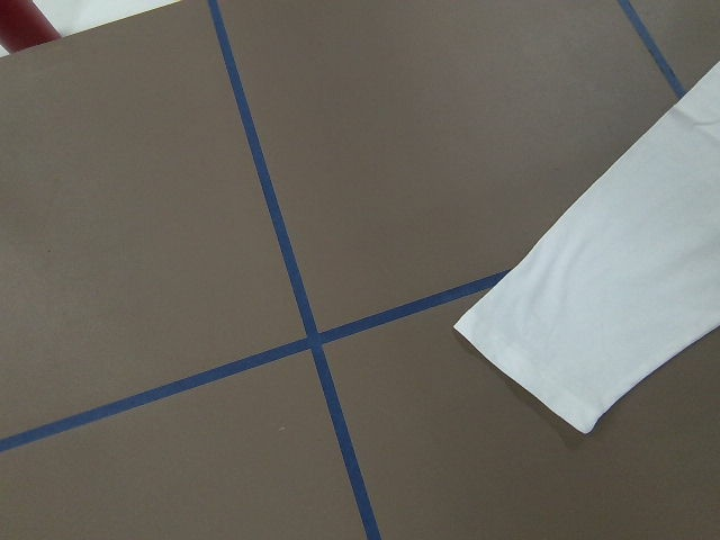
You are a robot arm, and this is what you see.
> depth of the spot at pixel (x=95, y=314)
Around 46.1 cm.
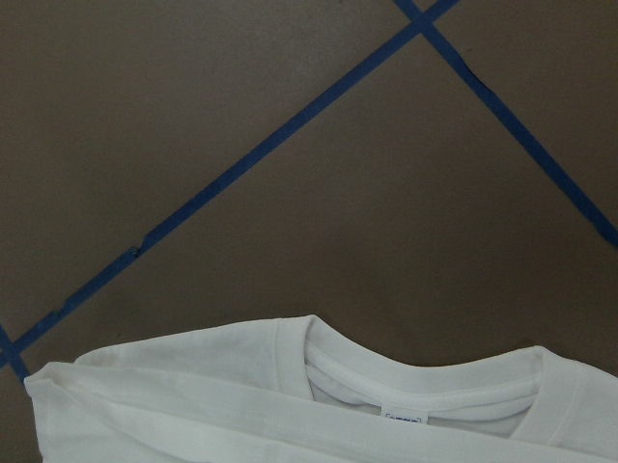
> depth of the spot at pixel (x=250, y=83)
Around 32.7 cm.
